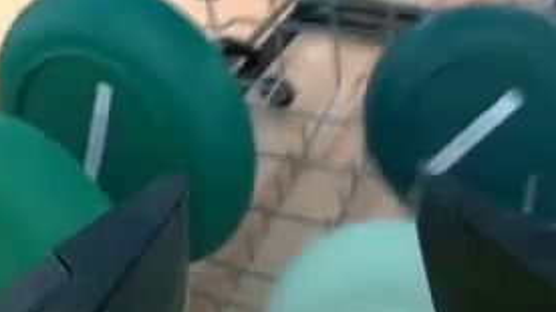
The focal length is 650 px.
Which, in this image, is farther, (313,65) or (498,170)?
(313,65)

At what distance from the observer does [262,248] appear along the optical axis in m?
0.62

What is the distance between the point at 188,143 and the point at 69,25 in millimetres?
123

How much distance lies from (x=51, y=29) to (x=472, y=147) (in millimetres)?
327

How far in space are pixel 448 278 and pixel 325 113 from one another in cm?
65.1

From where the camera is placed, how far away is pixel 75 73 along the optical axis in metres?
0.47

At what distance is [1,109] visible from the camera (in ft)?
1.72

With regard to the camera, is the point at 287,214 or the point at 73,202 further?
the point at 287,214

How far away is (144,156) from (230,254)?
0.18 metres

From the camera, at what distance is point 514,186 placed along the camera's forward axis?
0.50 meters

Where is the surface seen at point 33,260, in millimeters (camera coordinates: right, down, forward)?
(-137, 58, 364)

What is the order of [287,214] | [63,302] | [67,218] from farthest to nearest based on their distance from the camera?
[287,214]
[67,218]
[63,302]

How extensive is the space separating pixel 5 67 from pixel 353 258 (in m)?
0.32

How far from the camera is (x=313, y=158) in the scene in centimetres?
69.9

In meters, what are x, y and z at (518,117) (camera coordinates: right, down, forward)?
(0.174, -0.029, 0.482)

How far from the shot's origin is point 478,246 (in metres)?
0.09

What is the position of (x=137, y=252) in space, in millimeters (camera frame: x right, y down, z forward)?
(-16, 11, 76)

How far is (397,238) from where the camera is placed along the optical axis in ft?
1.16

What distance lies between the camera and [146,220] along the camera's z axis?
0.09 metres

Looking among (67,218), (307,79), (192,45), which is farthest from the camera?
(307,79)

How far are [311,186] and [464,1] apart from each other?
38.3cm

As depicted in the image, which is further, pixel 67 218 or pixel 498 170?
pixel 498 170

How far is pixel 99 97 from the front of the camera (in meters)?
0.47
